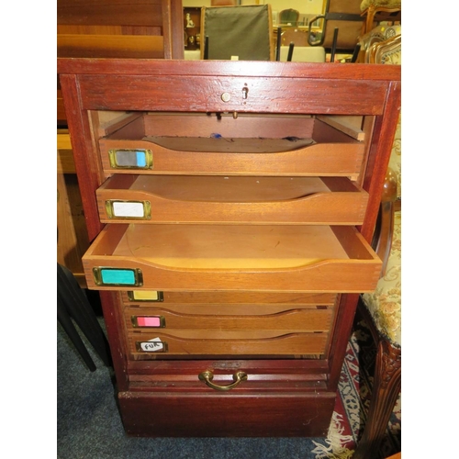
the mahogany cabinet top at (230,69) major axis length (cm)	44.2
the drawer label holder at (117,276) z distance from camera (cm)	60.9
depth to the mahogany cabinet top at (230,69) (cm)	56.0
